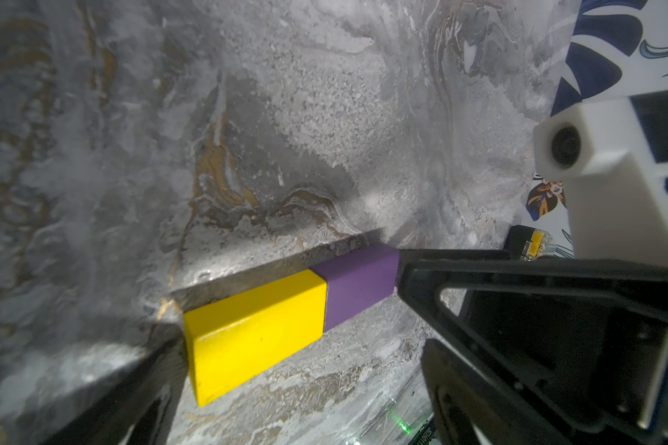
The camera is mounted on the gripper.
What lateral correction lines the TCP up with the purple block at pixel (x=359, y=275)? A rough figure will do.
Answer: Right: 3 cm.
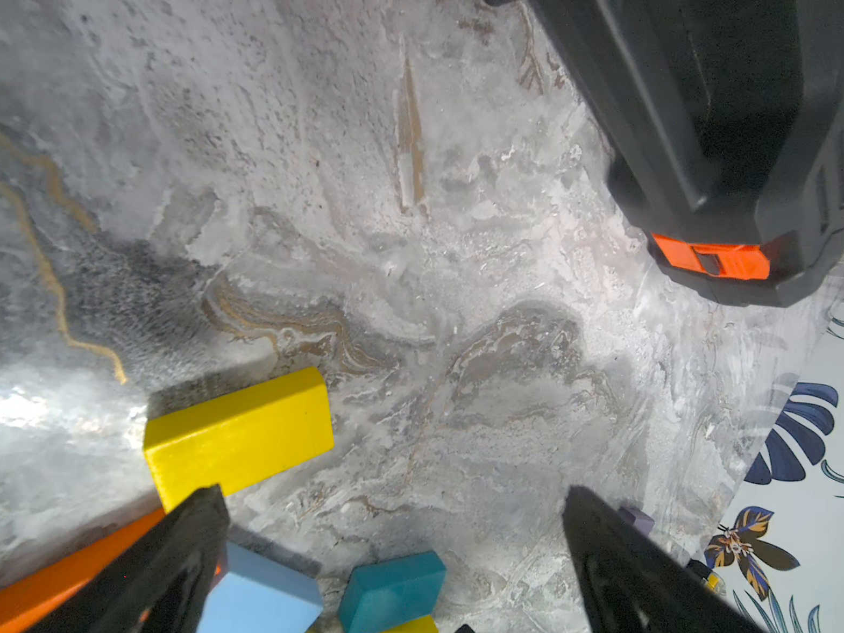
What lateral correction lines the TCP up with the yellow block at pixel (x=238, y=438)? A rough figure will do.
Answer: Left: 5 cm.
